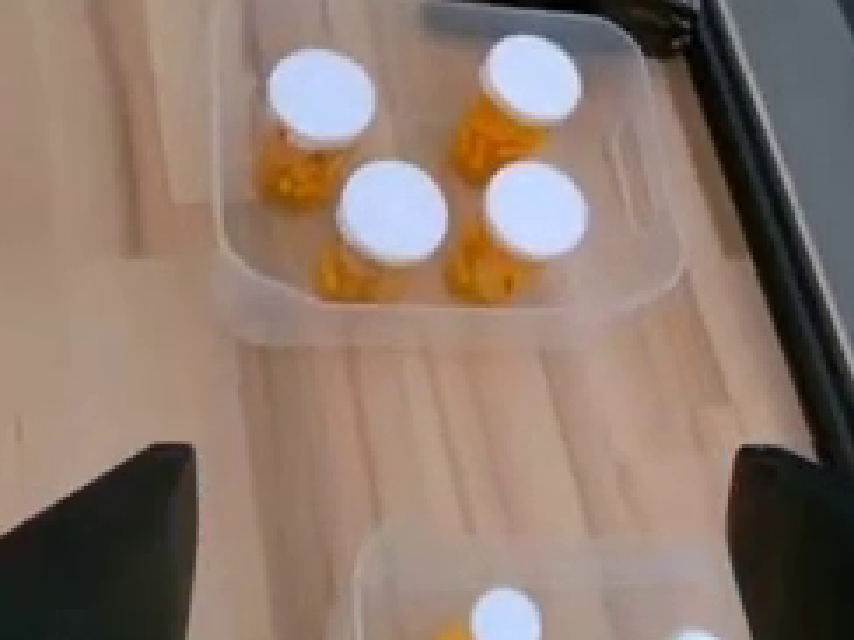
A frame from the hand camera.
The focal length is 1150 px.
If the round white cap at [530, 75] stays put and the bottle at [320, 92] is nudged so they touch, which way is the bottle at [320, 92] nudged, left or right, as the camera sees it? right
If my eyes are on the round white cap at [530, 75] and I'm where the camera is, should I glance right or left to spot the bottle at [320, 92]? left
